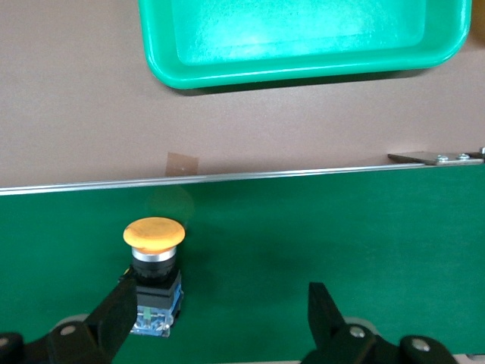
fingertips to the yellow button at (152, 235) along approach axis: 2.6 centimetres
shift to point the jaws at the yellow button at (152, 235): left: 4.7 centimetres, up: 2.4 centimetres
